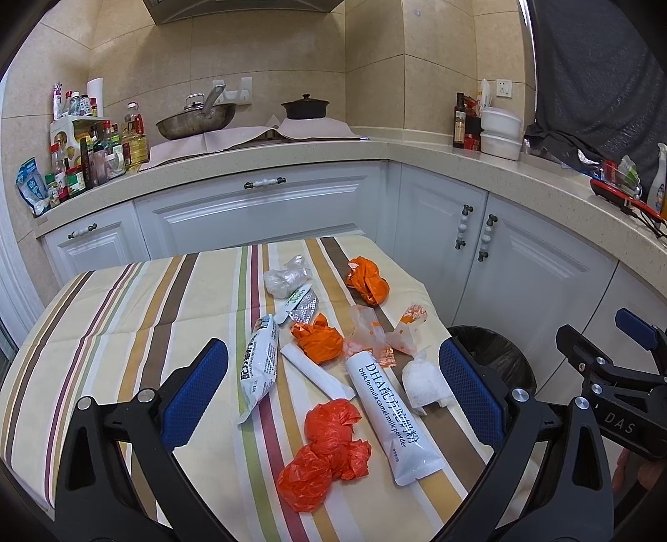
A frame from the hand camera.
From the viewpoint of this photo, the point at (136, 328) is 28.9 cm away.
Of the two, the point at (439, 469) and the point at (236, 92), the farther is the point at (236, 92).
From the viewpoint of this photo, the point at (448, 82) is 79.7 cm away.
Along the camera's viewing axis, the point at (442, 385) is 20.2 cm out.
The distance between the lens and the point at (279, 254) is 48.0 cm.
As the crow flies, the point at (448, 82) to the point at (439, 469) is 122.2 cm.
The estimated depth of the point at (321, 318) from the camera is 27.3 cm.
